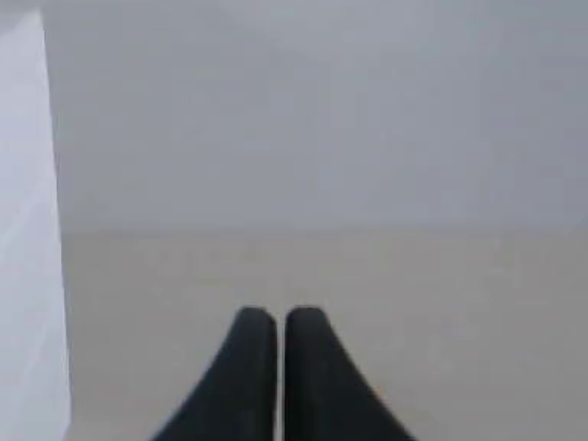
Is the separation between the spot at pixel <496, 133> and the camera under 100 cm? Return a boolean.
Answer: true
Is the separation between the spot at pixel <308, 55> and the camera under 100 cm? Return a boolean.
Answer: true
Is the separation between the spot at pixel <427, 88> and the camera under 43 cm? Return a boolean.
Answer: false
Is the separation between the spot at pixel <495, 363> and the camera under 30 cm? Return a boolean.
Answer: false
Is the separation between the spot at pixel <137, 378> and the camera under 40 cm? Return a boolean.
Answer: false
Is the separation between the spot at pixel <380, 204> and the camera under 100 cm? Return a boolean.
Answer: true
